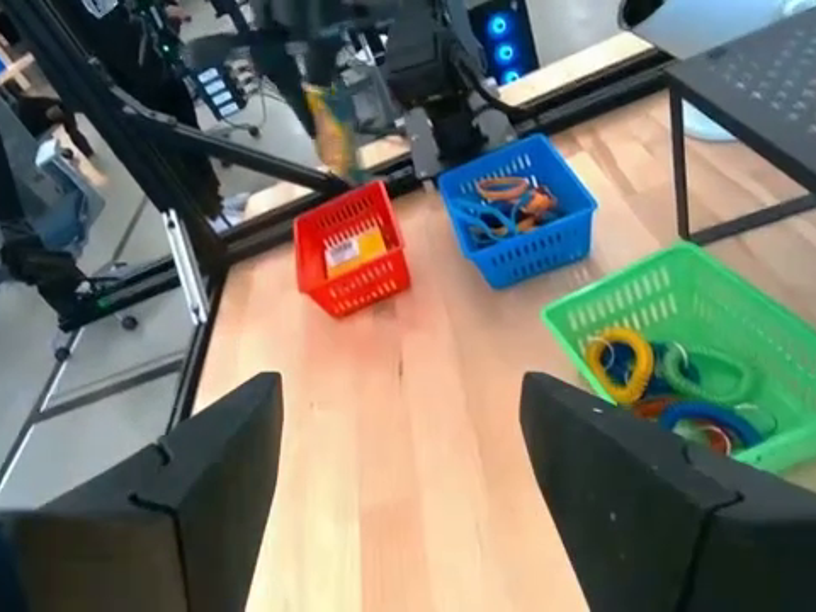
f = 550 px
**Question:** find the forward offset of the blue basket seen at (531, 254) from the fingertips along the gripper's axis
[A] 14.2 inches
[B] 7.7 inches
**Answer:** A

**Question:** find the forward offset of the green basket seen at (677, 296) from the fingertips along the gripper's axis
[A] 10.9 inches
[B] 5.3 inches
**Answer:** A

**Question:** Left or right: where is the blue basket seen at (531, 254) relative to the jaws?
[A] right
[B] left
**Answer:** A

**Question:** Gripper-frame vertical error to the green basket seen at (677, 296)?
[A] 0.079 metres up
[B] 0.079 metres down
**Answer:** B

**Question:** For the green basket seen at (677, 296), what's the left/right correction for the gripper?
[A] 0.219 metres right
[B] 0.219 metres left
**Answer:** A

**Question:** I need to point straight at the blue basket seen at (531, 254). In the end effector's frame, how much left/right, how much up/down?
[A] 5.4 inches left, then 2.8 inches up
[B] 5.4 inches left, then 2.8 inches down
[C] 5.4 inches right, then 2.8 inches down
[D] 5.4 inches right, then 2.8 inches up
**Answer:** C

